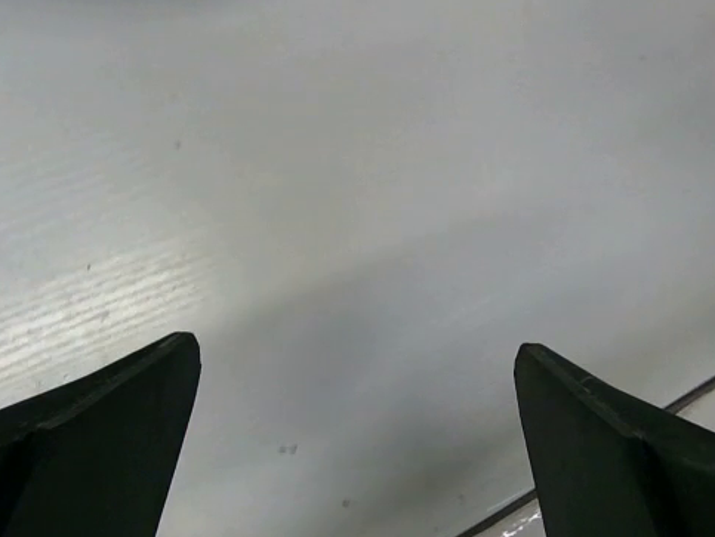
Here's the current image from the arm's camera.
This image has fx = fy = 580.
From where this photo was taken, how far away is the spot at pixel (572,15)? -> 34.0 cm
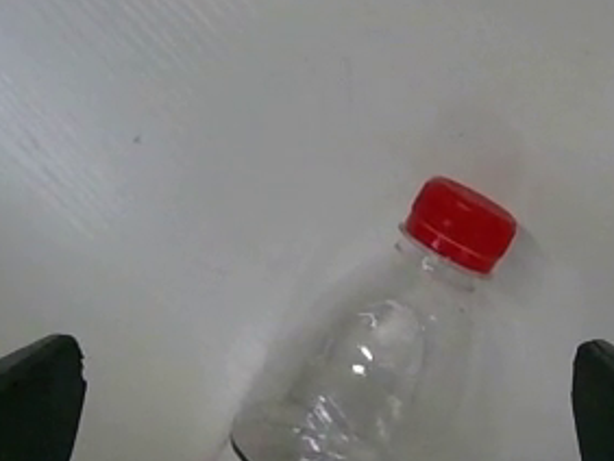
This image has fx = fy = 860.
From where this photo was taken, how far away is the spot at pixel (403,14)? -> 27.7 cm
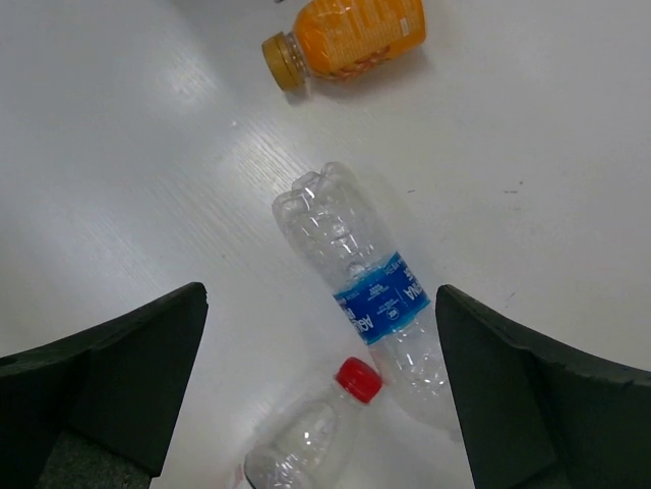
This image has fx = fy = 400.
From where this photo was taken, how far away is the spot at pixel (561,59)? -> 32.4 cm
